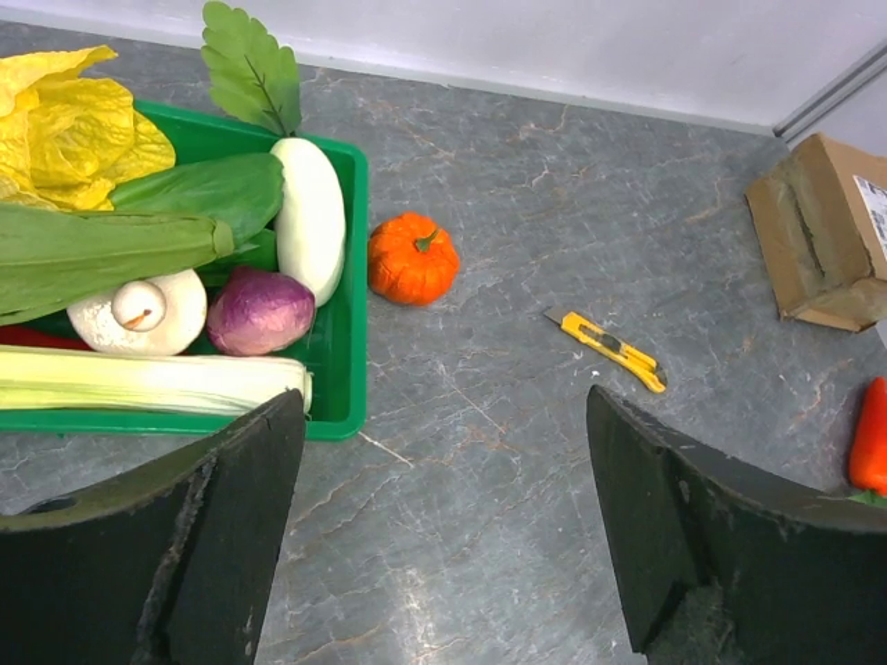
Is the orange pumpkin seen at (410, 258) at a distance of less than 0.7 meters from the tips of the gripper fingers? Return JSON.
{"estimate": true}

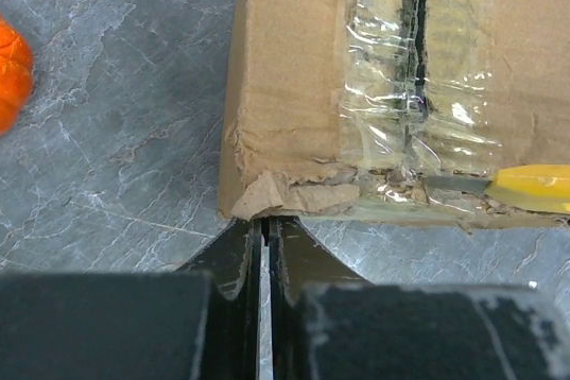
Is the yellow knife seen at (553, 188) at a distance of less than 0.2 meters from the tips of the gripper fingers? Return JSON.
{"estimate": true}

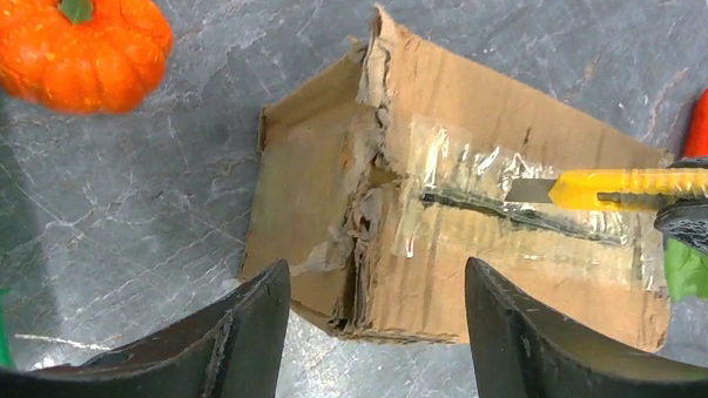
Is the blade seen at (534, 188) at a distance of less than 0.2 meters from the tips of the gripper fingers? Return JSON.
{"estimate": true}

